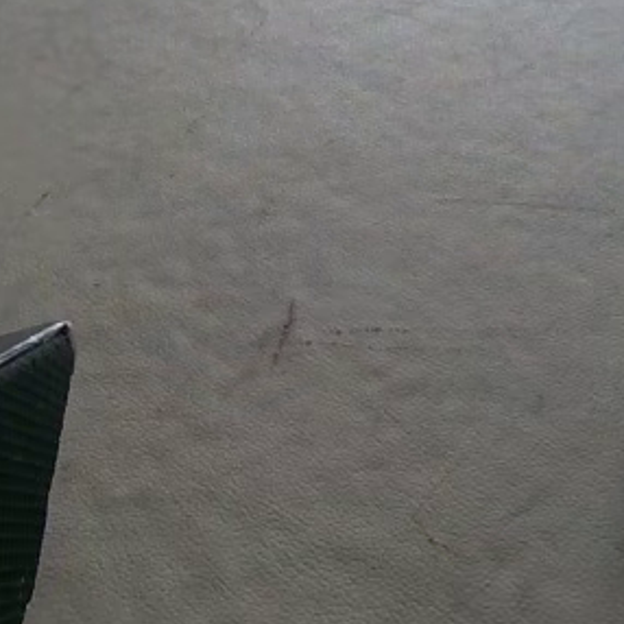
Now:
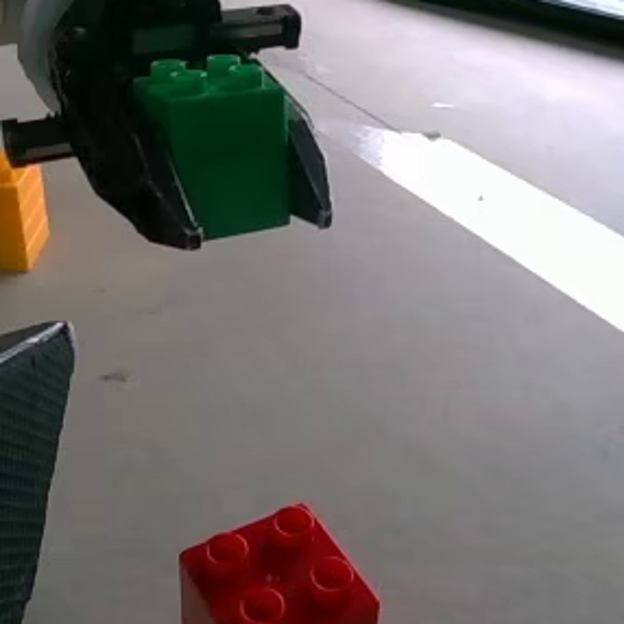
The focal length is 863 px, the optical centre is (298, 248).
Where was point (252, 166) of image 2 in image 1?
out of view
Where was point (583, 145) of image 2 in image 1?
out of view
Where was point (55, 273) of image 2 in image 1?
out of view
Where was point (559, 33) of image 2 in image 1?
out of view
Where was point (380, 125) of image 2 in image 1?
out of view
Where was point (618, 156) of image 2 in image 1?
out of view
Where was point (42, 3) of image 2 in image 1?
out of view
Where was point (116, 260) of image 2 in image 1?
out of view
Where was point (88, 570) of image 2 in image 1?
out of view
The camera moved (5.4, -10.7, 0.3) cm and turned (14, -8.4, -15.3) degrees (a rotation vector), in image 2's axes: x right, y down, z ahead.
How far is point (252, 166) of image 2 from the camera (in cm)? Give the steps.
Same point in image 1: out of view, so can't triangulate
Depth ≈ 21.9 cm
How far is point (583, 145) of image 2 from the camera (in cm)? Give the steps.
Same point in image 1: out of view, so can't triangulate
Depth ≈ 45.8 cm
